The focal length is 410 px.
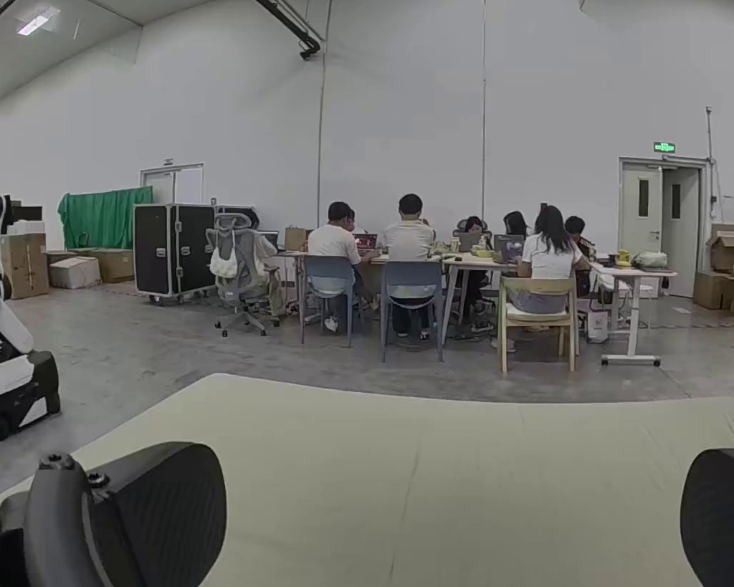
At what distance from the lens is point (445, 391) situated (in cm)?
255.1

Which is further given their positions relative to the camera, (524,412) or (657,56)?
(657,56)

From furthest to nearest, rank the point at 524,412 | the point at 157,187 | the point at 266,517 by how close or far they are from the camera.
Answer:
the point at 157,187, the point at 524,412, the point at 266,517

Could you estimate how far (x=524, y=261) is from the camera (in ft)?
9.190

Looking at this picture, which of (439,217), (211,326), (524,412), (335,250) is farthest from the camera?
(439,217)

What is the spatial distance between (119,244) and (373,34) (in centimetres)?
624.4

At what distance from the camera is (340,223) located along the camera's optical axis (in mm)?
3686

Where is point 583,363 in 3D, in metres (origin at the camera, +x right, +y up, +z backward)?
(1.665, -0.587, -2.855)

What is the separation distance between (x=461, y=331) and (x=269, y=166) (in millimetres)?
4346

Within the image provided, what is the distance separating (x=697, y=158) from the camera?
14.633 ft

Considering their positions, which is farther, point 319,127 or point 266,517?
point 319,127

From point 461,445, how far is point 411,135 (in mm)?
5447

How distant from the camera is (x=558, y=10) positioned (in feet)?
15.363

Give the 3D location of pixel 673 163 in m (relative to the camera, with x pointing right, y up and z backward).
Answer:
(4.463, 1.890, -4.613)

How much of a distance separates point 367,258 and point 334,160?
312.3cm

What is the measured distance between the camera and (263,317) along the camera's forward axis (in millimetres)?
4527

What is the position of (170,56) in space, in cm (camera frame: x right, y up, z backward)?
(-419.2, 450.2, -680.8)

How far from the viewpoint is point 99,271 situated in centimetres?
653.6

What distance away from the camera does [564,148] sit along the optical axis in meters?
5.095

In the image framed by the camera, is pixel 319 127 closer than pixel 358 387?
No

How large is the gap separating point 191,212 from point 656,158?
6.639 m

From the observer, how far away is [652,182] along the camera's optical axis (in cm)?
483.7

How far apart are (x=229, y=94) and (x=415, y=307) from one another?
5.675 metres
